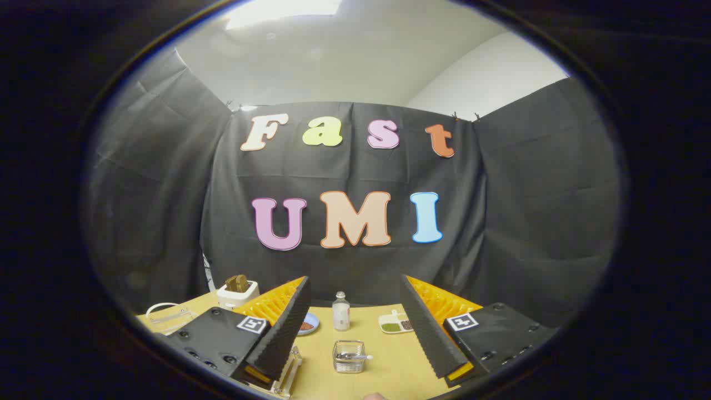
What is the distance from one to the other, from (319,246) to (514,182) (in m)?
1.192

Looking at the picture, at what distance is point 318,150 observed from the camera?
1.000 m

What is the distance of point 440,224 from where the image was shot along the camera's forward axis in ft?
3.159

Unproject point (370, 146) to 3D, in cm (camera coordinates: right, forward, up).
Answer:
(7.3, 103.6, 41.9)

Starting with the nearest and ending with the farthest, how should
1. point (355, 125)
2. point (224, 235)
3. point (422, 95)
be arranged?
point (224, 235)
point (355, 125)
point (422, 95)

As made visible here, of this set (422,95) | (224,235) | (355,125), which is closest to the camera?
(224,235)

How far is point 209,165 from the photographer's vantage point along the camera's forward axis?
35.05 inches

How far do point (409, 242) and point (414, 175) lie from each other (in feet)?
1.442

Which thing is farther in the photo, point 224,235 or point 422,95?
point 422,95

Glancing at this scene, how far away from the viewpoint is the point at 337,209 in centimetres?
94.0

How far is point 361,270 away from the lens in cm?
88.6

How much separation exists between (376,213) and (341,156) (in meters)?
0.419

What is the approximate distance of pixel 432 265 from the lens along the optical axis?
0.894 metres

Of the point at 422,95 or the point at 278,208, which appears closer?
the point at 278,208

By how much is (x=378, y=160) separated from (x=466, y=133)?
2.654 feet

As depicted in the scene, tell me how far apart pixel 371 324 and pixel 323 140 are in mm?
1122

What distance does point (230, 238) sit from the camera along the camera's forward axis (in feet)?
2.804

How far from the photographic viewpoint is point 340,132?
1034mm

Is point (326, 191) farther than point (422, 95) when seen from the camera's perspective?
No

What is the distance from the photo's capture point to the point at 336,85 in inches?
76.87

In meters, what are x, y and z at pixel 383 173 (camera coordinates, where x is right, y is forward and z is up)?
(0.141, 1.008, 0.222)

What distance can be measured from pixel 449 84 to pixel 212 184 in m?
2.490

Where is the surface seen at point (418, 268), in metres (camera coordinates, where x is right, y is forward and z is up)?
(0.324, 0.899, -0.381)
